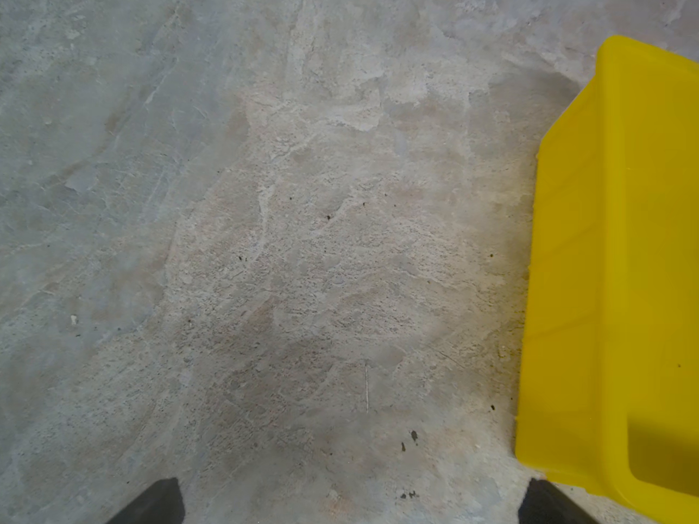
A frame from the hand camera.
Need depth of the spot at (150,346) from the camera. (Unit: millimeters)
187
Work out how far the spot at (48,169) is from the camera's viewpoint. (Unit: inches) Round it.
8
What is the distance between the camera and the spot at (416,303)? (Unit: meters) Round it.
0.22
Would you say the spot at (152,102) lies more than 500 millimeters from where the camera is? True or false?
False
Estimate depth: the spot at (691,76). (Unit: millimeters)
215
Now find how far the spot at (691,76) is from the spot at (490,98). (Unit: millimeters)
119
